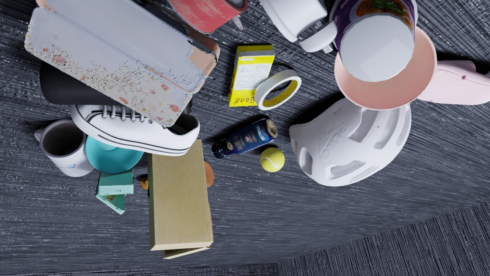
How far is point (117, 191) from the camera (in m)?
0.729
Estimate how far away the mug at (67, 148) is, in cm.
71.2
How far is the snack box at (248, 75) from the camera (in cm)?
63.1
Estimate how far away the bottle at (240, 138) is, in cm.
81.5
